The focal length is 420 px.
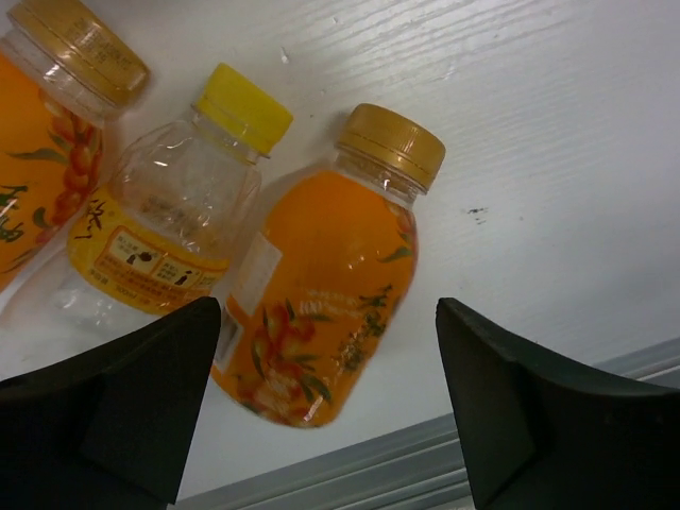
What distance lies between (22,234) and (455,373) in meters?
0.145

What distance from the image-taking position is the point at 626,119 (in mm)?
180

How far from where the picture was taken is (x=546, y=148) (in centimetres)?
18.3

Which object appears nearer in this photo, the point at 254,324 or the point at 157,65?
the point at 254,324

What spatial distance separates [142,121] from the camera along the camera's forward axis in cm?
16.8

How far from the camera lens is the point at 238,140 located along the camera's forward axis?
0.145 m

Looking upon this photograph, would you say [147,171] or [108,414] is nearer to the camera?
[108,414]

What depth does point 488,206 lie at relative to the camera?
0.630 feet

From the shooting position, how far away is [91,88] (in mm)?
133

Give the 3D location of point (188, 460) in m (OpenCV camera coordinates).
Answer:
(-0.091, 0.118, 0.243)

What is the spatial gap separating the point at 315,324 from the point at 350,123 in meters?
0.073

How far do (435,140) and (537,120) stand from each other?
6.3 cm

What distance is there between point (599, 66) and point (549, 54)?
0.075 ft

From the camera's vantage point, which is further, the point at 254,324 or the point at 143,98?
the point at 143,98

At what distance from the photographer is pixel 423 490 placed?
0.267 m

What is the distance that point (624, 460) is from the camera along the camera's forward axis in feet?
0.179

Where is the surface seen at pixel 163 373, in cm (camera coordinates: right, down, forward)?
(-4.6, 2.9, 10.6)

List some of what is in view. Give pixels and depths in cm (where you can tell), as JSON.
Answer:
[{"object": "orange bottle", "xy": [323, 282], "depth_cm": 13.4}, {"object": "bottles", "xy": [324, 303], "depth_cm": 13.5}, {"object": "clear bottle", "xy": [170, 219]}]
